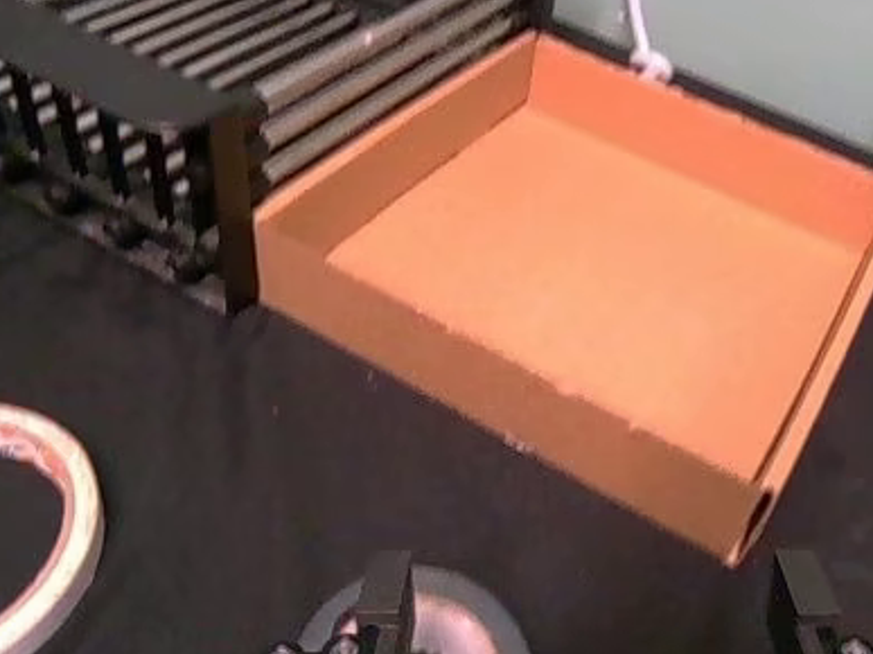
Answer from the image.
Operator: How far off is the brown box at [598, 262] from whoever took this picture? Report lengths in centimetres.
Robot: 38.2 cm
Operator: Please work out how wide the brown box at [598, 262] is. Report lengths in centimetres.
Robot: 20.0 cm
